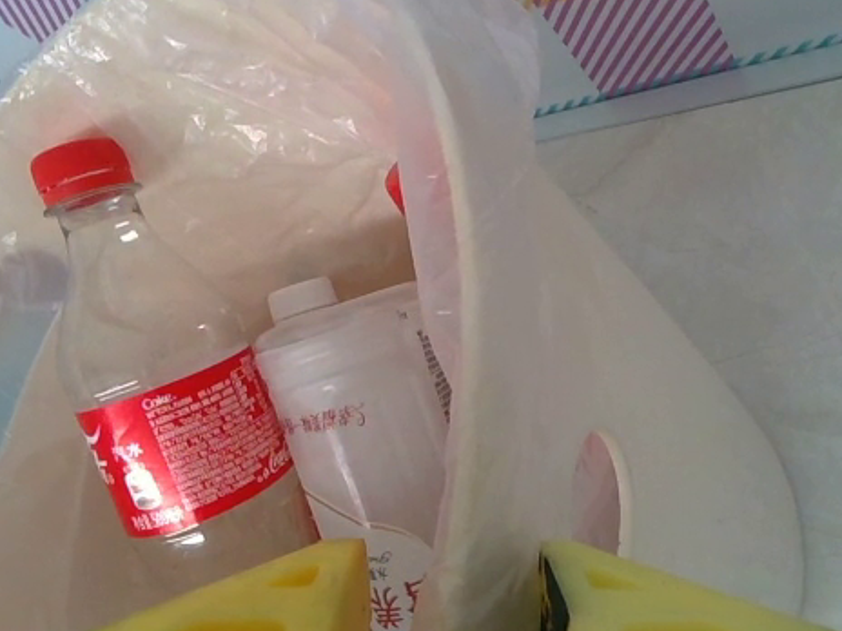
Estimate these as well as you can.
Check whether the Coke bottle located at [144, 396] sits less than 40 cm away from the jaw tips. Yes.
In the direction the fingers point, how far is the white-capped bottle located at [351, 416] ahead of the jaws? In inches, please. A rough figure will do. Roughly 5 in.
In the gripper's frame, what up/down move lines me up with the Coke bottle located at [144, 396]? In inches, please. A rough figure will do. 2 in down.
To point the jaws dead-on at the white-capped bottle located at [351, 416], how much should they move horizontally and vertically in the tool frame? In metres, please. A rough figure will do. 0.03 m left; 0.06 m down.
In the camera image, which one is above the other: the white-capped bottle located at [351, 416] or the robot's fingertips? The white-capped bottle located at [351, 416].
